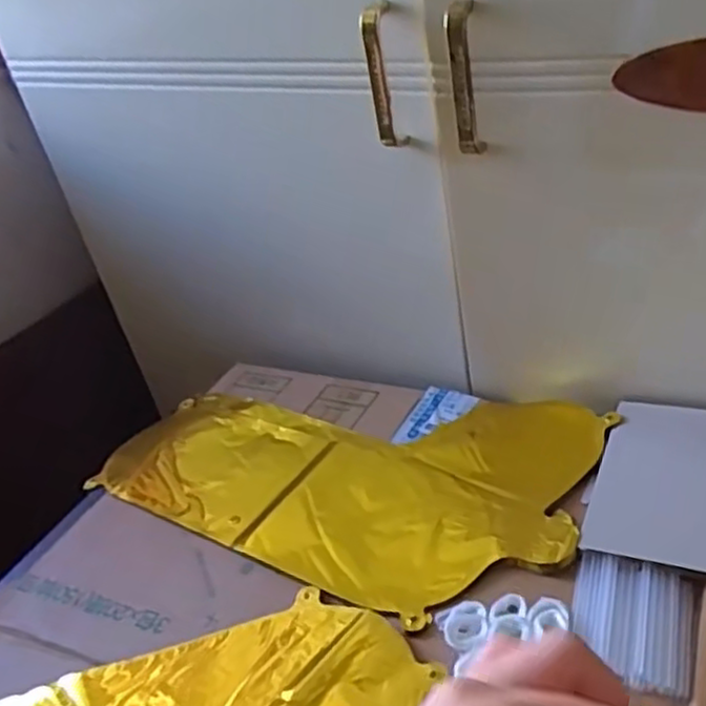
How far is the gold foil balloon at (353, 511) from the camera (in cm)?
60.4
